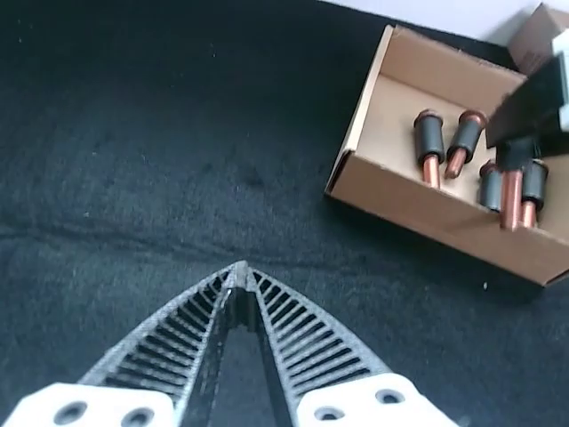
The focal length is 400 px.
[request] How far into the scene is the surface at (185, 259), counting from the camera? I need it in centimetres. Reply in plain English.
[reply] I'd say 20.0 cm.
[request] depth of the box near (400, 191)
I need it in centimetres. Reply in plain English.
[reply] The camera is 23.1 cm from the box near (400, 191).
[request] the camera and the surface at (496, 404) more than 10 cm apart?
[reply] Yes.
